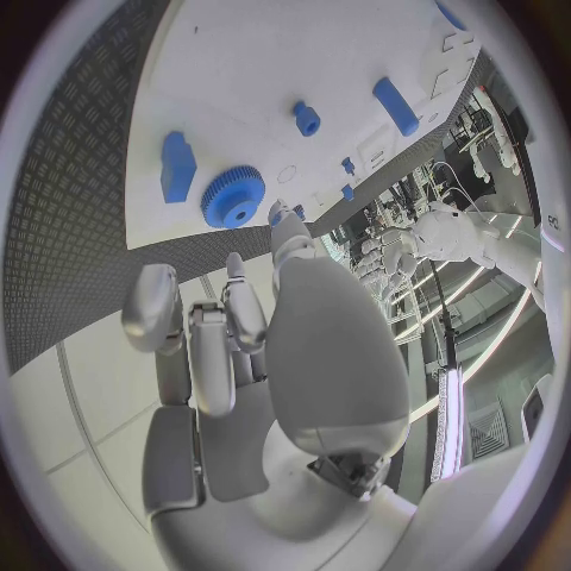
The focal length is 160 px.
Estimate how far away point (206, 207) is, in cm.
11.3
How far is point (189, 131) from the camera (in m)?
0.063
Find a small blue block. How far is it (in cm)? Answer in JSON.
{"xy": [179, 163], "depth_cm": 5.5}
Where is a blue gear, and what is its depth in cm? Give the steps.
Location: (234, 195)
Opposite edges: (207, 223), (259, 172)
Size in the image = √((259 − 207)² + (223 − 172)²) = 73 px
Actual size ≈ 5.6 cm
Distance = focal length × actual size ÷ size in the image = 160 × 5.6 ÷ 73 = 12.3 cm
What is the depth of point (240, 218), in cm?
13.9
